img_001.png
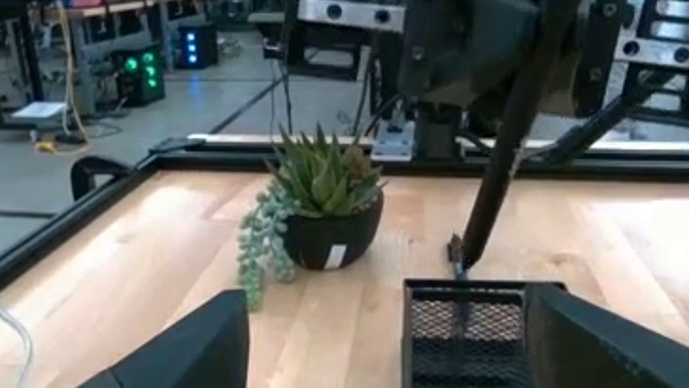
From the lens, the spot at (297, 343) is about 0.426 m away.
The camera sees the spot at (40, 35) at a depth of 4.438 m.
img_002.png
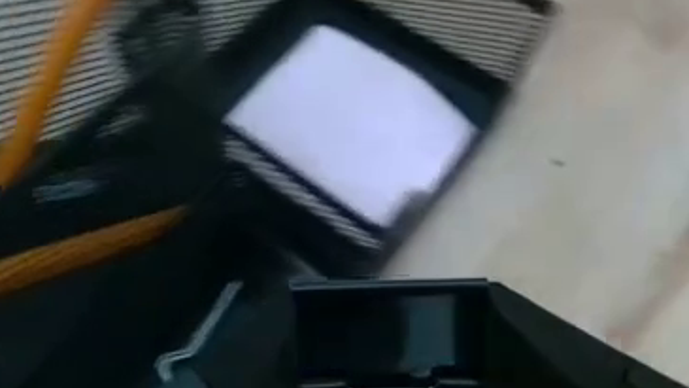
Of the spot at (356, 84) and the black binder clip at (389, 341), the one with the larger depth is the spot at (356, 84).
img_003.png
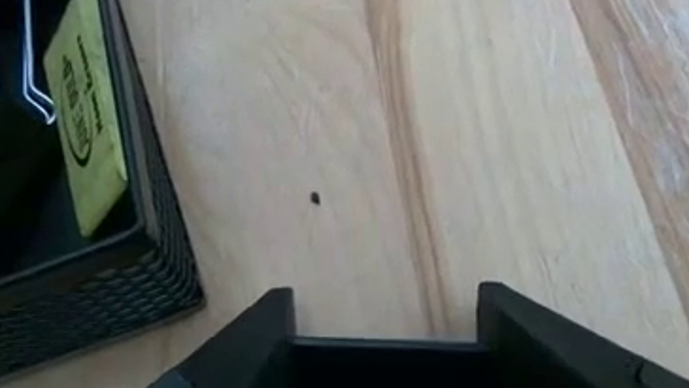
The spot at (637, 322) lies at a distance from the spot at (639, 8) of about 0.070 m.
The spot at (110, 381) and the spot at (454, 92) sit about 0.087 m from each other.
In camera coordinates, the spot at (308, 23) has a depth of 0.135 m.
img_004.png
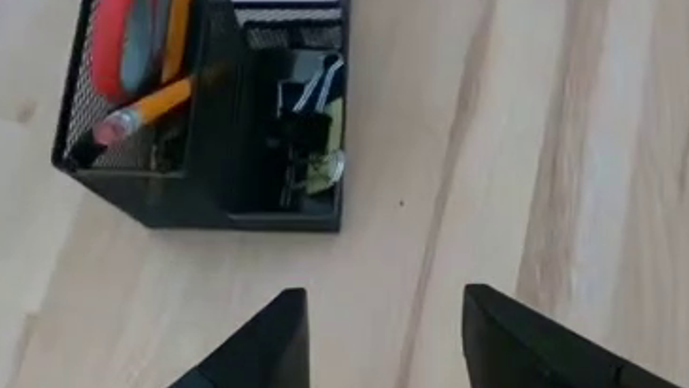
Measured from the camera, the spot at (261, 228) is 0.311 m away.
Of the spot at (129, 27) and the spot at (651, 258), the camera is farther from the spot at (651, 258).
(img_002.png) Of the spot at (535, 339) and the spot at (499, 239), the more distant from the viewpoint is the spot at (499, 239).
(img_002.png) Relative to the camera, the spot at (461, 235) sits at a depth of 0.220 m.
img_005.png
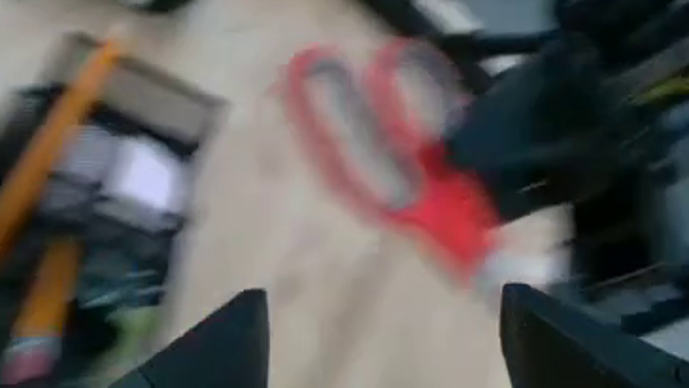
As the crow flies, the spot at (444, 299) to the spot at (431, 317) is 0.026 m.
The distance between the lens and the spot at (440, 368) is 0.452 m.
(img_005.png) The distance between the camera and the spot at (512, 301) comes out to 0.102 m.
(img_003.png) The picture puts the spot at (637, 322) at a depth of 0.110 m.
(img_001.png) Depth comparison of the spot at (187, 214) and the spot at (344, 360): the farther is the spot at (187, 214).
